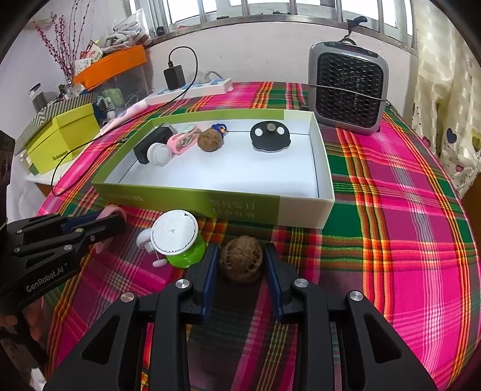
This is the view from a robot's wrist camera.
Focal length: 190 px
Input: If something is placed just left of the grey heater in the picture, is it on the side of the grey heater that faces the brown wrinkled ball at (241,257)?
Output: Yes
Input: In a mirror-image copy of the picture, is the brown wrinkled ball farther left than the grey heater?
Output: No
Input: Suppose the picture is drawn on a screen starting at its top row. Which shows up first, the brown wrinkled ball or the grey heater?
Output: The grey heater
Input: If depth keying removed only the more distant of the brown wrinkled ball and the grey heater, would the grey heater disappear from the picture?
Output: Yes
